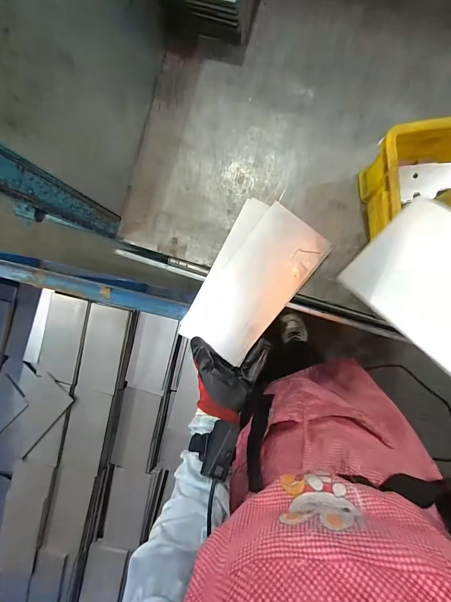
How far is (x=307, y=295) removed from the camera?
521 mm

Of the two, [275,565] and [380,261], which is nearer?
[275,565]

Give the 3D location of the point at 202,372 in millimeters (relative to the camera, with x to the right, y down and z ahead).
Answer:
(-35, 111, 468)

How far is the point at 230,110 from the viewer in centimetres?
53.8

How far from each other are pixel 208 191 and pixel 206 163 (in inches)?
1.86

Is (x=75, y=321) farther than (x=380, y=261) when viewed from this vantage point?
Yes

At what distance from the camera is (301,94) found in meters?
0.523

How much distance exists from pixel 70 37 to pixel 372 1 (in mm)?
496

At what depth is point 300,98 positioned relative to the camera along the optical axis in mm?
524

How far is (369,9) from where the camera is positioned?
1.689 feet

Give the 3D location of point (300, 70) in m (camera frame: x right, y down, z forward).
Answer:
(0.127, -0.390, 0.522)

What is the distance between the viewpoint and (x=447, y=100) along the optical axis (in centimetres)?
51.5

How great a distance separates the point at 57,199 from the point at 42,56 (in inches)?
5.47

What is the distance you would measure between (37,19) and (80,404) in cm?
91.9

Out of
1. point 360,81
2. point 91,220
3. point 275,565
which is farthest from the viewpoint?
point 360,81

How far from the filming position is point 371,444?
0.415m

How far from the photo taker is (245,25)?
521mm

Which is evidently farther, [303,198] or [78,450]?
[78,450]

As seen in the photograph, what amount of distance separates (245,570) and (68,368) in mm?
887

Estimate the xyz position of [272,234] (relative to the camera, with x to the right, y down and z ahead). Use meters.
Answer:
(0.080, -0.111, 0.514)

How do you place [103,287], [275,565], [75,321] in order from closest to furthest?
[275,565]
[103,287]
[75,321]

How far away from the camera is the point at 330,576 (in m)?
0.192

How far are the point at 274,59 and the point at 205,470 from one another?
2.125ft
